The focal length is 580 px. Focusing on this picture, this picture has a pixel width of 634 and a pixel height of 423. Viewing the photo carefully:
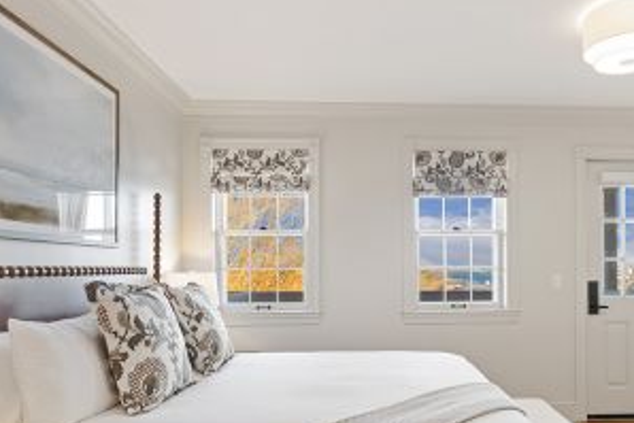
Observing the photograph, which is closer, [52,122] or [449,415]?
[449,415]

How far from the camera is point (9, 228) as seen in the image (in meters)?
2.51

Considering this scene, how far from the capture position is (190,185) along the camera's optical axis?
4653 mm

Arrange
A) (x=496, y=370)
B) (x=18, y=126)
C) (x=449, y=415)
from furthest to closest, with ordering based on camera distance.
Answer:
(x=496, y=370)
(x=18, y=126)
(x=449, y=415)

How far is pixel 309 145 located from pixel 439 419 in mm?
2973

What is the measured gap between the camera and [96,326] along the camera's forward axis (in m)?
2.49

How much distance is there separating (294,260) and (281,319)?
474 millimetres

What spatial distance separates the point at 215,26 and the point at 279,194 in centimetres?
162

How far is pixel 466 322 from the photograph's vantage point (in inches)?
172

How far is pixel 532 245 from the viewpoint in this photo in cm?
439

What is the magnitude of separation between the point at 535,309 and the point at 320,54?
252cm

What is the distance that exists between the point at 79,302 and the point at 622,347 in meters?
3.91

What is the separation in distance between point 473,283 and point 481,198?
2.28 feet

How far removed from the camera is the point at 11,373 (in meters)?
2.04

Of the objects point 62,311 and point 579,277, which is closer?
point 62,311

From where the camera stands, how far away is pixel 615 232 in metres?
4.45

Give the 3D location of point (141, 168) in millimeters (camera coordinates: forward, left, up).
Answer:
(3852, 1068, 246)

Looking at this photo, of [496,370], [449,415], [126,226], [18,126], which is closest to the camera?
[449,415]

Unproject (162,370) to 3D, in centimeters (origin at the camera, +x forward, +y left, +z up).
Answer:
(225, 57, -62)

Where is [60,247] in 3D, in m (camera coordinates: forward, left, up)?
(2.93, 1.19, -0.19)

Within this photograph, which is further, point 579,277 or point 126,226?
point 579,277

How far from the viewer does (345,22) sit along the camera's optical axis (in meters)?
3.11

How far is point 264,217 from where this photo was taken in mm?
4645
